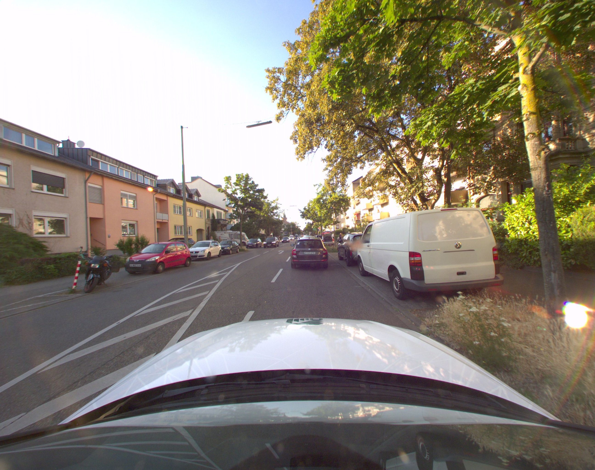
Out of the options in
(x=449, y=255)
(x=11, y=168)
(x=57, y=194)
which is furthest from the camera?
(x=57, y=194)

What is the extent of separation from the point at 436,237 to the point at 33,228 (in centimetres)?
2373

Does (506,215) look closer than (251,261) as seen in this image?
Yes

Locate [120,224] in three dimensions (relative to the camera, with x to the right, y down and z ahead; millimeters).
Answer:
(-18246, -930, 22410)

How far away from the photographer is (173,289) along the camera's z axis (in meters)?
6.99

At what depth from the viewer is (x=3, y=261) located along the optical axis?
11003 millimetres

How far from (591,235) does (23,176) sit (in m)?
27.4

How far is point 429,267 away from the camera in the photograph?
14.5 feet

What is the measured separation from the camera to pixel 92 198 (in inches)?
785

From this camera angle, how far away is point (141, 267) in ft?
33.9

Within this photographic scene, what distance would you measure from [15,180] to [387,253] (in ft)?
75.2

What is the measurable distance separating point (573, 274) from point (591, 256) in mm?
780

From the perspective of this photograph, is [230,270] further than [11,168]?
No

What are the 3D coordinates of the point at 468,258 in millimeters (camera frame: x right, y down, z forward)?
(3297, 490, 4395)

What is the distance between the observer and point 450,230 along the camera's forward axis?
4471 mm

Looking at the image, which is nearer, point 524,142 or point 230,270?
point 524,142

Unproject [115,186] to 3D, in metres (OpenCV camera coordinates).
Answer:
(-18.45, -4.66, 22.05)

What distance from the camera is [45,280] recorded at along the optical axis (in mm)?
9625

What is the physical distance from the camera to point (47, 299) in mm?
6580

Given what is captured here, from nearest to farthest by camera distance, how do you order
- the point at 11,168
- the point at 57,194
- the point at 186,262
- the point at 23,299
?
the point at 23,299, the point at 186,262, the point at 11,168, the point at 57,194

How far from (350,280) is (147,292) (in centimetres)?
646

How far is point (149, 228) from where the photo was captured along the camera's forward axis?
26618 mm

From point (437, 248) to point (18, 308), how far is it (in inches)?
400
